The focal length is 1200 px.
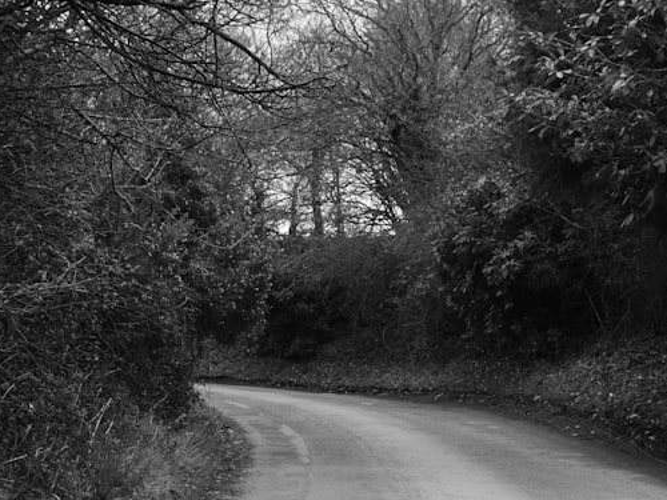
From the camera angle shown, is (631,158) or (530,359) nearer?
(631,158)

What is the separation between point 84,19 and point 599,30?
920 centimetres

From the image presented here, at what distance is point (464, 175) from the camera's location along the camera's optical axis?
90.0 ft

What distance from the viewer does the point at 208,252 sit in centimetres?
1740

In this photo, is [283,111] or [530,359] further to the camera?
[530,359]

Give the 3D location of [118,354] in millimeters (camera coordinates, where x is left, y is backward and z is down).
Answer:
(2313, -13281, 1127)

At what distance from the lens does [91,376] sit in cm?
1134

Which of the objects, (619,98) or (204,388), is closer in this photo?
(619,98)

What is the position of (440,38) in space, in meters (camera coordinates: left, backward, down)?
(-3.07, -34.40, -6.07)

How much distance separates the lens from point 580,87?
47.3 ft

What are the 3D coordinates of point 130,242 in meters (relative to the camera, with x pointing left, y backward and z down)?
(1.95, -11.87, -0.07)

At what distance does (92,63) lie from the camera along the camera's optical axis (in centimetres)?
688

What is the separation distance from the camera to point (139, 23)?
23.0 feet

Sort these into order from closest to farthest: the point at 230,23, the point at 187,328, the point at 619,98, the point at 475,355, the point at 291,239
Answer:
the point at 230,23, the point at 619,98, the point at 187,328, the point at 475,355, the point at 291,239

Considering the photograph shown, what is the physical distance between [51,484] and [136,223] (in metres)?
3.56

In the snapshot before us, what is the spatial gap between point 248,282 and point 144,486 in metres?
9.21

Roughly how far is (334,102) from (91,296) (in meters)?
3.49

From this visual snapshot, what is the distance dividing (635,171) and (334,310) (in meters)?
25.4

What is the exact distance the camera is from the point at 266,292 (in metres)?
21.7

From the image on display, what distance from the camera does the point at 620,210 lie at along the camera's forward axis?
50.2 feet

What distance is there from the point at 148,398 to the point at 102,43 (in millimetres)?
8164

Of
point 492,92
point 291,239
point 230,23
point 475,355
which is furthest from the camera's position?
point 291,239

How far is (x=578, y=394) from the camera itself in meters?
22.5
